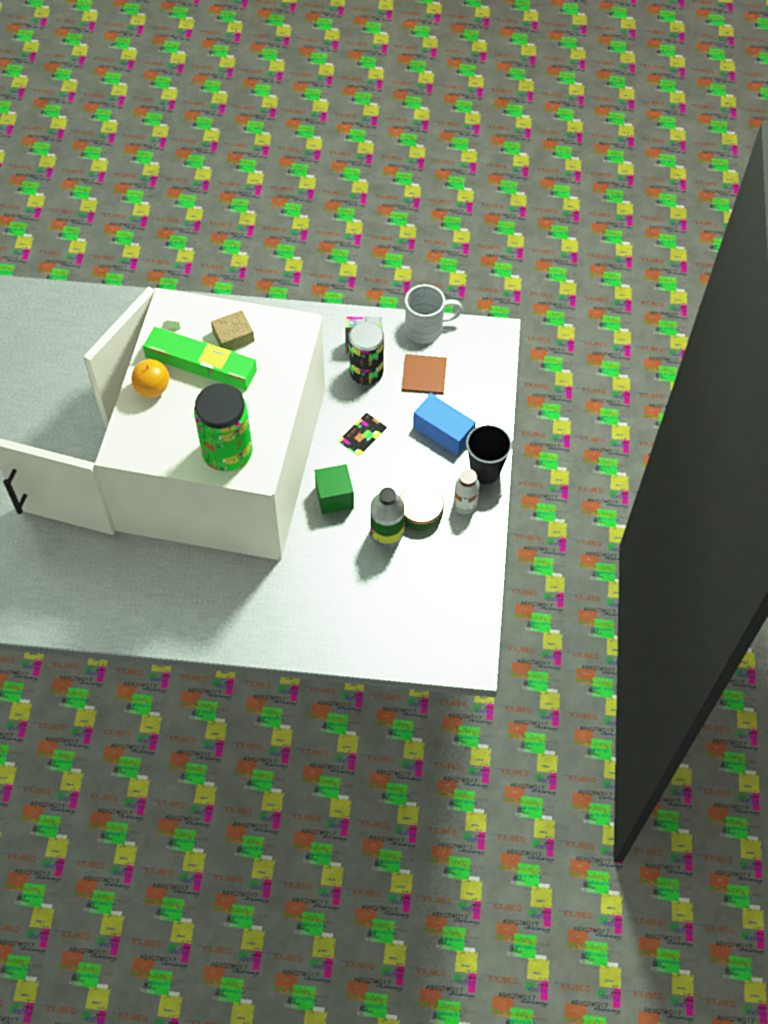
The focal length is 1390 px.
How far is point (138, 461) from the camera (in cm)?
231.8
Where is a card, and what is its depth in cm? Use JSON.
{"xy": [362, 434], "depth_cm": 262.1}
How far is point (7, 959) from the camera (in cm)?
302.9
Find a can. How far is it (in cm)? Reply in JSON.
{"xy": [366, 353], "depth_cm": 258.0}
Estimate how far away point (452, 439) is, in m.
2.57
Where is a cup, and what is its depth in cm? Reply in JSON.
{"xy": [488, 452], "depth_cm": 258.0}
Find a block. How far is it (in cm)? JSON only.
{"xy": [443, 423], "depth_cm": 257.5}
